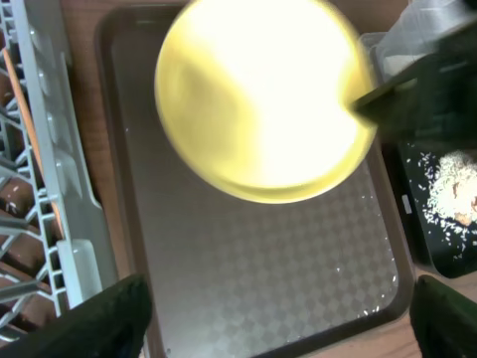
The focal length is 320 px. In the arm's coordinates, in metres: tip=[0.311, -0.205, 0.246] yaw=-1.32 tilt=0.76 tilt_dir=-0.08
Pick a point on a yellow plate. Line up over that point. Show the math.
Yellow plate: at (261, 71)
Spot straight below the gripper: (202, 270)
Gap right in the image ≈ 0.035 m
Gap up in the image ≈ 0.176 m
Image right, in the arm's axes = (cos(yaw), sin(yaw)) = (cos(-1.32), sin(-1.32)) = (0.248, -0.969)
Image up, in the arm's axes = (-sin(yaw), cos(yaw)) = (0.969, 0.248)
Move = gap right × image right + gap up × image up = 0.035 × (0.248, -0.969) + 0.176 × (0.969, 0.248) = (0.179, 0.010) m
Goal = tip + move = (0.311, -0.205) + (0.179, 0.010) = (0.490, -0.195) m
Length of the move = √(0.179² + 0.010²) = 0.179 m
Already lined up (within 0.02 m)? 0.179 ≥ 0.02, so no
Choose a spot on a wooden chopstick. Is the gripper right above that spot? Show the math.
Wooden chopstick: at (19, 94)
Spot straight below the gripper: (202, 270)
Gap right in the image ≈ -0.174 m
Gap up in the image ≈ 0.152 m
Image right, in the arm's axes = (cos(yaw), sin(yaw)) = (cos(-1.32), sin(-1.32)) = (0.248, -0.969)
Image up, in the arm's axes = (-sin(yaw), cos(yaw)) = (0.969, 0.248)
Move = gap right × image right + gap up × image up = -0.174 × (0.248, -0.969) + 0.152 × (0.969, 0.248) = (0.104, 0.206) m
Goal = tip + move = (0.311, -0.205) + (0.104, 0.206) = (0.415, 0.001) m
Length of the move = √(0.104² + 0.206²) = 0.231 m
Lined up (within 0.02 m)? 0.231 ≥ 0.02, so no
